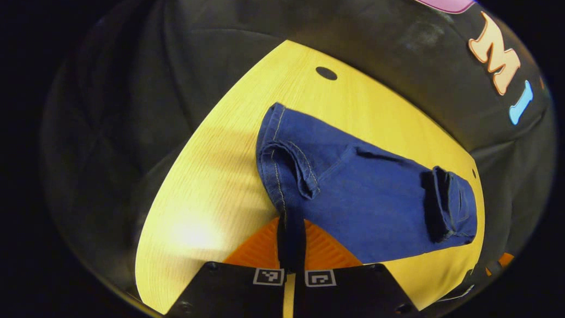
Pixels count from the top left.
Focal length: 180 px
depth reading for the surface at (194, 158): 161 millimeters
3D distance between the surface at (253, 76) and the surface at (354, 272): 296 millimeters
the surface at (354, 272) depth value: 62 millimeters
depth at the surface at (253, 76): 251 millimeters
